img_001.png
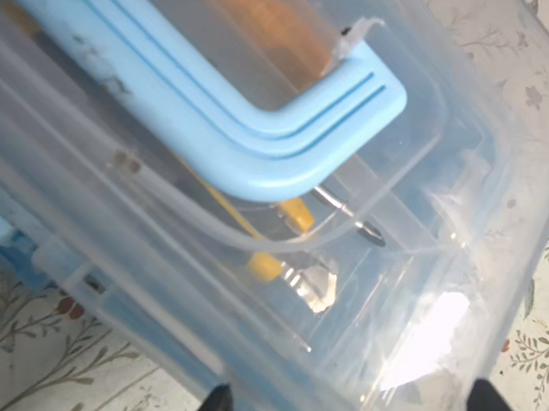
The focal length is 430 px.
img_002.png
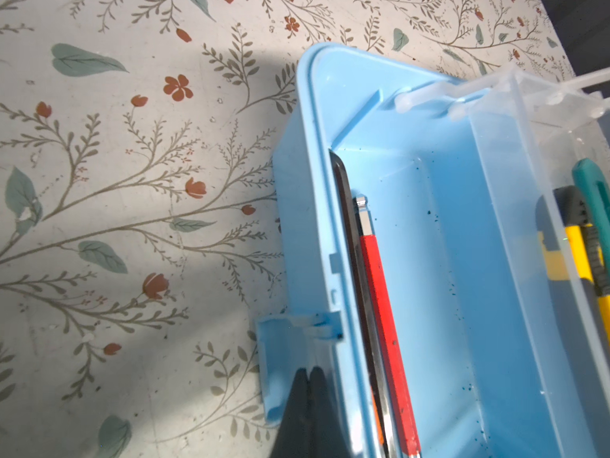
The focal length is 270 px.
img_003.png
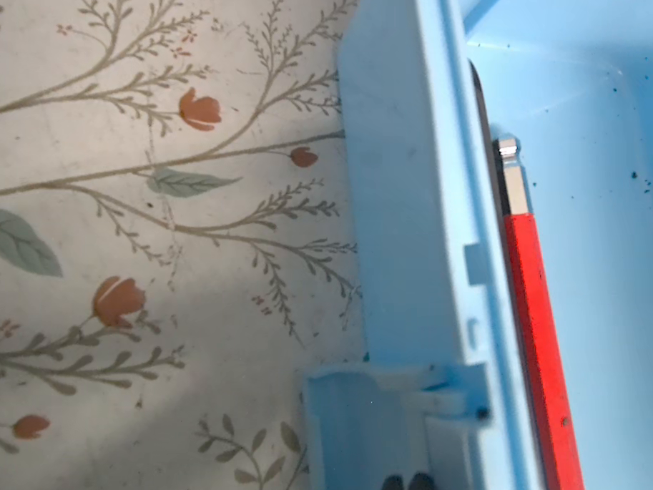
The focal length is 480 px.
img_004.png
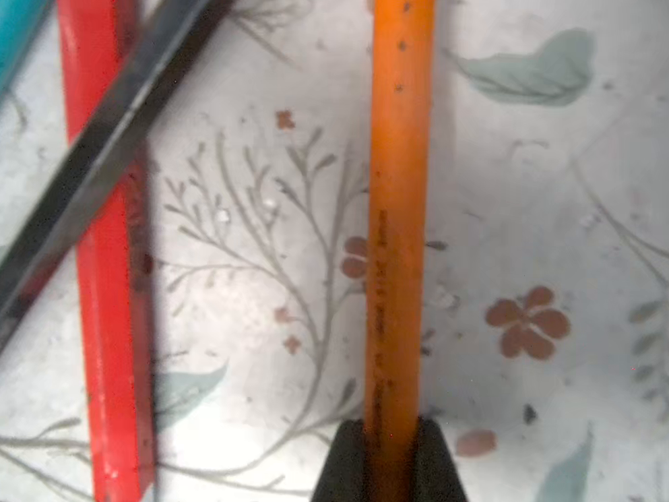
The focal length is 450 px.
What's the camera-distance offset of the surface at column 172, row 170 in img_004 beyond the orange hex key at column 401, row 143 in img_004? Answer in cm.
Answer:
~2.3 centimeters
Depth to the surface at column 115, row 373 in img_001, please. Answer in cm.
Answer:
~19.6 centimeters
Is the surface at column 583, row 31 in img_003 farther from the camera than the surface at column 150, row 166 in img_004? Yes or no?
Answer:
Yes
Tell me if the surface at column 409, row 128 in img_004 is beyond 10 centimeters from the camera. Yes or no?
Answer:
No
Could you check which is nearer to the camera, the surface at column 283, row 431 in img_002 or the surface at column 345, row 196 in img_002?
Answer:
The surface at column 283, row 431 in img_002
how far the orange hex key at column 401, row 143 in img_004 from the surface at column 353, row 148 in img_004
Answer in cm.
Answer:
~1.8 centimeters
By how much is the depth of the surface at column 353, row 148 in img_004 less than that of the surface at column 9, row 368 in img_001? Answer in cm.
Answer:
9.8 centimeters
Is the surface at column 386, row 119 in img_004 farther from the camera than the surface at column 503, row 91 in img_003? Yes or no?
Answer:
No
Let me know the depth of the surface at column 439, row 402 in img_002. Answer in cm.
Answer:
~17.4 centimeters
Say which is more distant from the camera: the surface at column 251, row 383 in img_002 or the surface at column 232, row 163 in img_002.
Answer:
The surface at column 232, row 163 in img_002
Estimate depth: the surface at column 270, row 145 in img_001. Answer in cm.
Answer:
~8.4 centimeters
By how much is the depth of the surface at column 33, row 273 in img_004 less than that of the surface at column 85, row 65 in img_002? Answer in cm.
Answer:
5.3 centimeters
